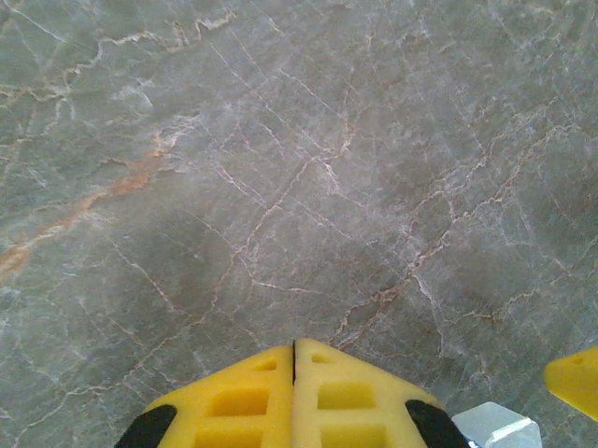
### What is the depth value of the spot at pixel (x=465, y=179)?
approx. 0.173m

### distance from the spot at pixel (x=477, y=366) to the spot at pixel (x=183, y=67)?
approx. 0.180m

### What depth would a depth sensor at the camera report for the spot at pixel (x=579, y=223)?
approx. 0.196m

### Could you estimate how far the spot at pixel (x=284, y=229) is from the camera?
approx. 0.143m

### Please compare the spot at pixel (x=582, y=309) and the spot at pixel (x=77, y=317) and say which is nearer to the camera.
the spot at pixel (x=77, y=317)

